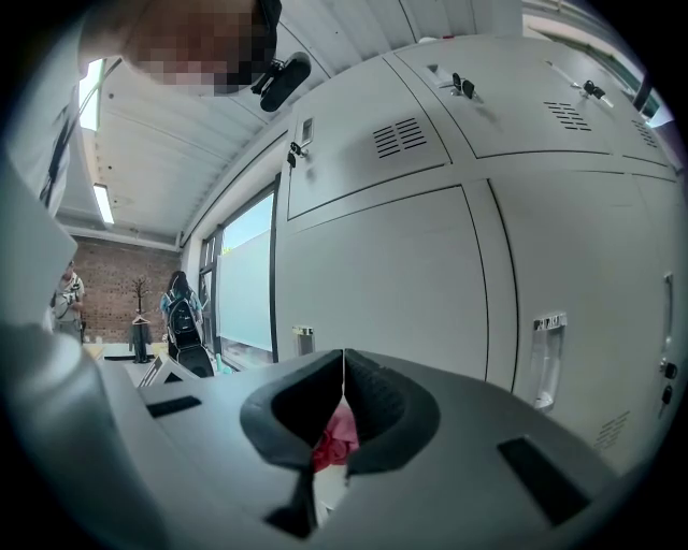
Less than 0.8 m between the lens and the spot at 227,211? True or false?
false
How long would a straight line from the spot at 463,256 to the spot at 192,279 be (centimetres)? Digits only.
379.6
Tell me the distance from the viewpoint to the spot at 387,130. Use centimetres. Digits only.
19.2
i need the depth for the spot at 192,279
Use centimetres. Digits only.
245.2
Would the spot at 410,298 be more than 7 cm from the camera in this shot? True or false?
true
